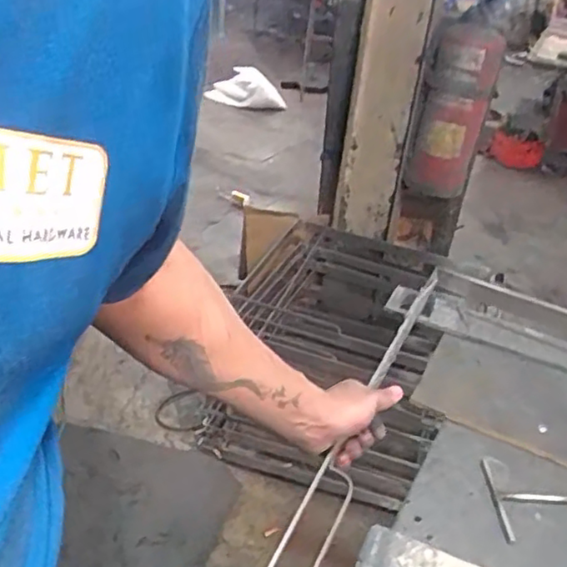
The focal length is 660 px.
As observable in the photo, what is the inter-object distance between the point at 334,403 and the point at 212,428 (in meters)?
1.281

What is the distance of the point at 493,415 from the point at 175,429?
1280 mm

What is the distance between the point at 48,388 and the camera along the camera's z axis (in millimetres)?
260

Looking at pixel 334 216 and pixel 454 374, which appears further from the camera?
pixel 334 216

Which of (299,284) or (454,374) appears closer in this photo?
(454,374)

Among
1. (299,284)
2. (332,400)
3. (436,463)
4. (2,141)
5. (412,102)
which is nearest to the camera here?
(2,141)

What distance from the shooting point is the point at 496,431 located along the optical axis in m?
0.730

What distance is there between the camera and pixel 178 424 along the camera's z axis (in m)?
1.899

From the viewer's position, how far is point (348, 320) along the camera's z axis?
218.2 cm

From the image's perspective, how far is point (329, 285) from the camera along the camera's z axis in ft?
7.670

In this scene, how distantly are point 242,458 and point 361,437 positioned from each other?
1.140 m

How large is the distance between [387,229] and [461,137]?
0.407m

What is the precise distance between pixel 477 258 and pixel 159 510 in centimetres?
162.1

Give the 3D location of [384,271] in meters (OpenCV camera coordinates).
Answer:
(0.345, -0.041, 2.241)

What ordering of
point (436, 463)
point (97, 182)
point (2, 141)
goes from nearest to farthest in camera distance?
point (2, 141) → point (97, 182) → point (436, 463)

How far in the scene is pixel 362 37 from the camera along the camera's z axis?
1.816 m

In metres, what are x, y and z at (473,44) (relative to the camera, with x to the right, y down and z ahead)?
(0.484, -0.610, 1.676)

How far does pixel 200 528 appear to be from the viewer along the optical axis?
1.631 m

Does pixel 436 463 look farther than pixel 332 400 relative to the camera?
Yes

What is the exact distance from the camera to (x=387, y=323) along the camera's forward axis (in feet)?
6.753

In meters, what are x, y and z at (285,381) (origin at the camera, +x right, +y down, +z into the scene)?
(0.002, 0.090, 0.606)

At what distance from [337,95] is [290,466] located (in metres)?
1.162

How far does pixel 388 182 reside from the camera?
6.702 feet
